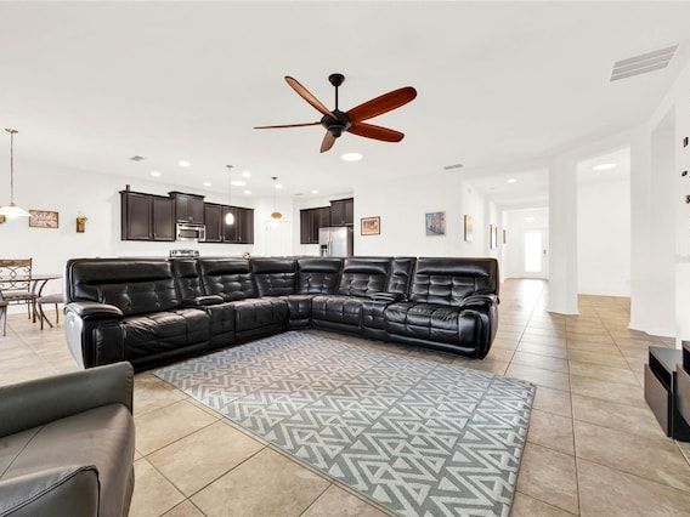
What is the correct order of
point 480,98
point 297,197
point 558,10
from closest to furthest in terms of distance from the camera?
point 558,10, point 480,98, point 297,197

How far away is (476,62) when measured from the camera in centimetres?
270

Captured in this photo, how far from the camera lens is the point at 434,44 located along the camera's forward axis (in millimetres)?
2435

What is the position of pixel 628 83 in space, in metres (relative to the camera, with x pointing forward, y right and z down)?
(3.19, 2.81, -1.75)

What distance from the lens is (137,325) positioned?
2.58 meters

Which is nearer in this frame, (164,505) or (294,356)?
(164,505)

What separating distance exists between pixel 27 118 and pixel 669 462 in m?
6.40

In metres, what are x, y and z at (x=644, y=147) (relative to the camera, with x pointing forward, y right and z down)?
(4.27, 3.96, -1.48)

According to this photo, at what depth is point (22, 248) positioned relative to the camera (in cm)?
506

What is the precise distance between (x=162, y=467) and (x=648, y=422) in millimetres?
2839

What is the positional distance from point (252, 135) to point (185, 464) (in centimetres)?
389

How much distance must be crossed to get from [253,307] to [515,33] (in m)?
3.51

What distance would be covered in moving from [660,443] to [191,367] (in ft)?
10.9

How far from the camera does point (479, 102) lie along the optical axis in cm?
346

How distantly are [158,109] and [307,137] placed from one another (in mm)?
1875

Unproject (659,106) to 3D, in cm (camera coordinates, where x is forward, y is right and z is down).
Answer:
(373, 362, -177)

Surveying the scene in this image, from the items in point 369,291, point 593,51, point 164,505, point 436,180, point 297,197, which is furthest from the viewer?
point 297,197

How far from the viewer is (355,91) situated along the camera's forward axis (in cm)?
307

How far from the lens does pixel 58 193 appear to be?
5.43m

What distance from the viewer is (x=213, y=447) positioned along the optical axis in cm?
166

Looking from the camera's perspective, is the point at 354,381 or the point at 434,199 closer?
the point at 354,381

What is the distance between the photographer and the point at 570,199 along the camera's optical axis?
532 cm

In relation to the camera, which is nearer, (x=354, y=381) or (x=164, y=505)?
(x=164, y=505)
